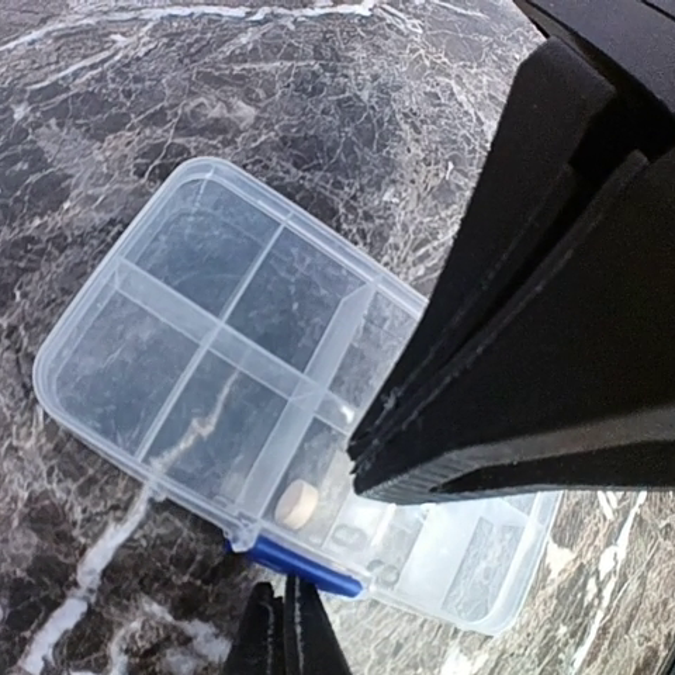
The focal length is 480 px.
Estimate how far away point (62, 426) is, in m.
0.10
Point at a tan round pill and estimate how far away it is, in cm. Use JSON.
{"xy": [294, 509], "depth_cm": 11.1}
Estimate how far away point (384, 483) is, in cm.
7.8
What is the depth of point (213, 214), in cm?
12.1
